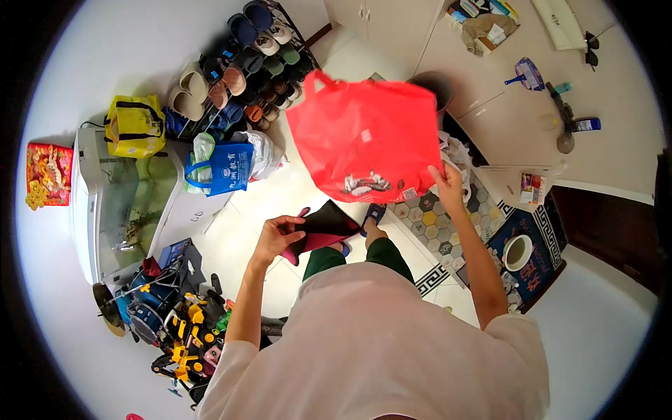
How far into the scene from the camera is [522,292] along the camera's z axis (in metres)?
1.249

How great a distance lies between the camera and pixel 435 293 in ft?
4.608

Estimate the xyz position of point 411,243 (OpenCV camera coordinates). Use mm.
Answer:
(461, 274, 1420)

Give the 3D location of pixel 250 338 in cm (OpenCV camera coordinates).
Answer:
(-18.7, 26.7, 33.5)

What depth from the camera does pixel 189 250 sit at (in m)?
1.706

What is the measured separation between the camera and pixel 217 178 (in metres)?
0.955

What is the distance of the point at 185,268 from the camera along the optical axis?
5.556 feet

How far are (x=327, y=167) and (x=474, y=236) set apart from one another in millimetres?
340

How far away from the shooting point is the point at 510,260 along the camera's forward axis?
46.76 inches

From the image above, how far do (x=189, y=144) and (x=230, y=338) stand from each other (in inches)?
37.74

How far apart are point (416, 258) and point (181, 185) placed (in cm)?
155.0

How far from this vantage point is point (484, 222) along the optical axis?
1.322 meters

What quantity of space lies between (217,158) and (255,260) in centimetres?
80.8

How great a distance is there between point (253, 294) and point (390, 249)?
0.497 meters

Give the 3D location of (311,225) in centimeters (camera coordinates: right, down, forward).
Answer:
(-8.8, 5.8, 56.3)

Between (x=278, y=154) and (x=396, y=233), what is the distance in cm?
95.7

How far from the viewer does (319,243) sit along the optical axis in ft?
1.832

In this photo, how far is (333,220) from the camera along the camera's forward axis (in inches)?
23.78
